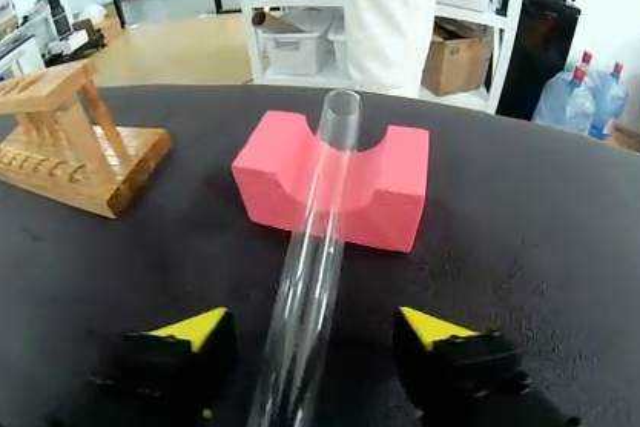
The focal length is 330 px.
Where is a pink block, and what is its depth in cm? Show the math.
Location: (389, 200)
Edge pixels: (231, 168), (425, 192)
Apparent size = √((425 − 231)² + (192 − 168)²) = 195 px
Actual size ≈ 7.9 cm
Distance from the camera = focal length × actual size / apparent size = 330 × 7.9 / 195 = 13.4 cm
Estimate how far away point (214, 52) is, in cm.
221.7
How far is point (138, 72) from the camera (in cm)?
212.7
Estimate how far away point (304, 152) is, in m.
0.147
